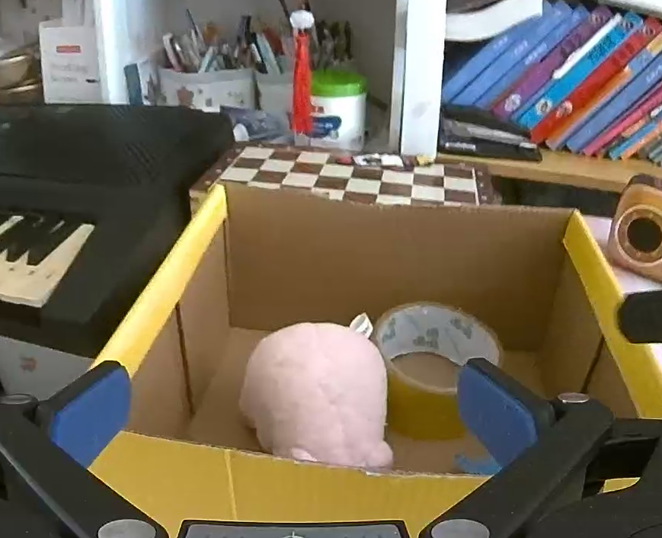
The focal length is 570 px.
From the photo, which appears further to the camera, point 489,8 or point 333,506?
point 489,8

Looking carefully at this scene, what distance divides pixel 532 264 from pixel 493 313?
0.046 meters

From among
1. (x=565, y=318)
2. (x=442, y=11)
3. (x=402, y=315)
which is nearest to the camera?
(x=565, y=318)

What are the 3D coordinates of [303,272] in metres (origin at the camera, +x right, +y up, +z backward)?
(-0.019, -0.002, -0.388)

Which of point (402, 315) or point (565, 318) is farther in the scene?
point (402, 315)

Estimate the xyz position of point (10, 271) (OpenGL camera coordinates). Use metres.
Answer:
(-0.282, -0.006, -0.446)

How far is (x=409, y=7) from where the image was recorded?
21.02 inches

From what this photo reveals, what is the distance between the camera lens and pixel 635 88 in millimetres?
612

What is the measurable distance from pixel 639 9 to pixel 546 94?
0.164 m

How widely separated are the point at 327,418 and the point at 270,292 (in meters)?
0.151

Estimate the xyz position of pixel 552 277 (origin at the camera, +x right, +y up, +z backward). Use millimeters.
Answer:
(150, -7, -365)

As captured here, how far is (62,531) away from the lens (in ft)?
0.199

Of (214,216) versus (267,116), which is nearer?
(214,216)

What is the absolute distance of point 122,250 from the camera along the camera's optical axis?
0.478 metres

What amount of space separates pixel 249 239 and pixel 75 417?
0.922 feet

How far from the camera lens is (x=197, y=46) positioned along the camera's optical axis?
0.776 m

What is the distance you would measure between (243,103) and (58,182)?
329 mm

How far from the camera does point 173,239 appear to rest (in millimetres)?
517

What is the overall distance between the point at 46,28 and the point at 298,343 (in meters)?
0.696

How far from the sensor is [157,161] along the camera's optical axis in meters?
0.567

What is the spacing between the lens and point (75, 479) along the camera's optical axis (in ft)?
0.228

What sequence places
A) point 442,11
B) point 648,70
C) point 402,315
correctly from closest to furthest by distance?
point 402,315 → point 442,11 → point 648,70

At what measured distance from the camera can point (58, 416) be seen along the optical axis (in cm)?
9.8
